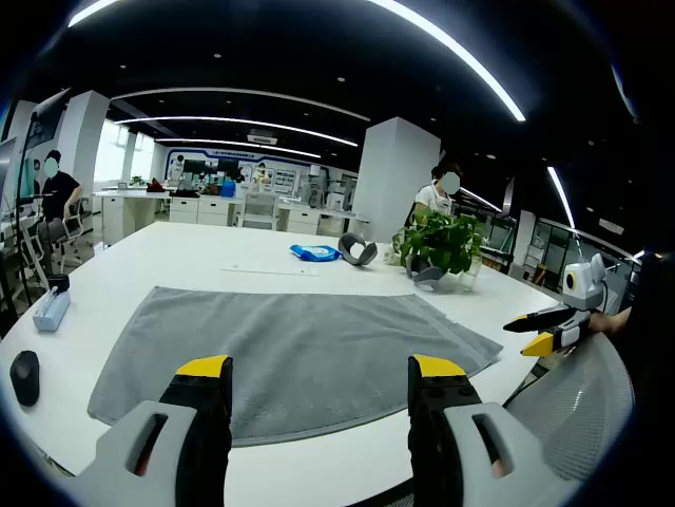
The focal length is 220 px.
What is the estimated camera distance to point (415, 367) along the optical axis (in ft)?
0.305

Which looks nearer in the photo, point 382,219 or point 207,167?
point 382,219

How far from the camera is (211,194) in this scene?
10.444 feet

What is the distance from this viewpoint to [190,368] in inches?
3.17

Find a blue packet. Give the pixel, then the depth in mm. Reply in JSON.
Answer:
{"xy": [314, 254], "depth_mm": 816}

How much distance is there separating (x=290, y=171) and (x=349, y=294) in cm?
579.4

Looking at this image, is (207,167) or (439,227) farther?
(207,167)

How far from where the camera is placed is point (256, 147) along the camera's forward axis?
17.760 feet

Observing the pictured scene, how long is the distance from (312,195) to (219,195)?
5.109ft

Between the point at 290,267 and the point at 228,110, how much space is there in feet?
16.926

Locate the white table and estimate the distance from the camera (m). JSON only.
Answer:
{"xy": [190, 248], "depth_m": 0.654}

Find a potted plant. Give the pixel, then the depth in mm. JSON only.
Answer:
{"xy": [441, 245], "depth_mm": 756}

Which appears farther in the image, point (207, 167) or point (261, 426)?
point (207, 167)

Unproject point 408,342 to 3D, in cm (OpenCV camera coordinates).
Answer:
(15.3, 16.6, 39.2)

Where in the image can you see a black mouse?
[24, 376]

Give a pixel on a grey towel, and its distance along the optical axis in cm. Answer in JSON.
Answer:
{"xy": [306, 349], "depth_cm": 33.0}

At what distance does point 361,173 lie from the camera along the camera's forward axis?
4.152m

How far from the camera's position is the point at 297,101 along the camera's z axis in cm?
355.2

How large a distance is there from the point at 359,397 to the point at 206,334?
0.248 m

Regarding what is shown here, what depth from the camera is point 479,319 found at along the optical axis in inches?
21.03

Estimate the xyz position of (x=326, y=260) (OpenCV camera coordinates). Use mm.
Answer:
(-12, 13, 826)

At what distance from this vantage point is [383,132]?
353.1 cm
